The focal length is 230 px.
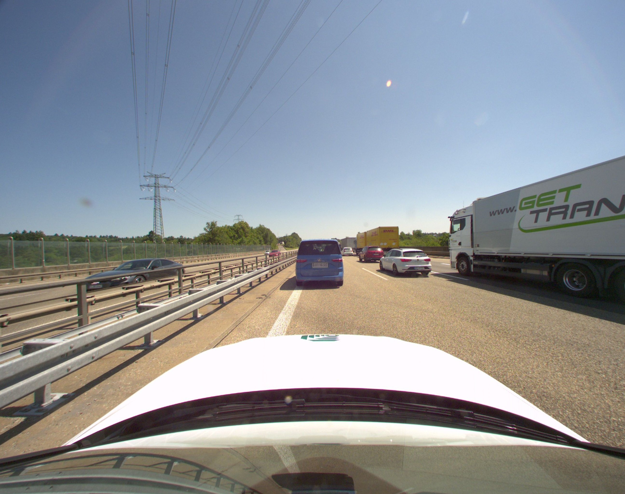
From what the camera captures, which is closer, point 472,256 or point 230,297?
point 230,297

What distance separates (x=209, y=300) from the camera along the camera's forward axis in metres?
4.73

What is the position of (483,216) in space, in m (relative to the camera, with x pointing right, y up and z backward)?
(7.50, 1.32, -10.54)

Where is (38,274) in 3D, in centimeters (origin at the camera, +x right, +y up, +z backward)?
(-2254, -233, -1895)

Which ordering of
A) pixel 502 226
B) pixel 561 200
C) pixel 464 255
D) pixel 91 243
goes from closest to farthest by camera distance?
pixel 561 200, pixel 502 226, pixel 464 255, pixel 91 243

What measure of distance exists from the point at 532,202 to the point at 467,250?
12.8ft

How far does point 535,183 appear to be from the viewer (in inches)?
313

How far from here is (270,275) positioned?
12449 mm

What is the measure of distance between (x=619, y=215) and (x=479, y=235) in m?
4.91

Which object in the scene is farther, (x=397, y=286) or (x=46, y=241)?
(x=46, y=241)

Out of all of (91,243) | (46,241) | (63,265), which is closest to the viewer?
(46,241)

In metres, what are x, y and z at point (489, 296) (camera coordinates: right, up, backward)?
(5.12, -1.48, -6.92)

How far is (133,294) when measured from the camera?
6406mm

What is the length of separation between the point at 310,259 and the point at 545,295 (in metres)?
7.32

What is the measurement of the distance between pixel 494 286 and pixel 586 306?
9.60 ft

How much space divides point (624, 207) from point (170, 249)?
149ft

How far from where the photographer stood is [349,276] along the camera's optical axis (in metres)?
12.3

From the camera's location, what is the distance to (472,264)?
1126 cm

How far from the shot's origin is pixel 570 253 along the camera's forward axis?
6803 mm

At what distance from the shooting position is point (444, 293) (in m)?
7.41

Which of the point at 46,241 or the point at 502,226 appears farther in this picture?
the point at 46,241

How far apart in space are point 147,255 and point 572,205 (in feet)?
134

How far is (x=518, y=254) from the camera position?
8703 mm
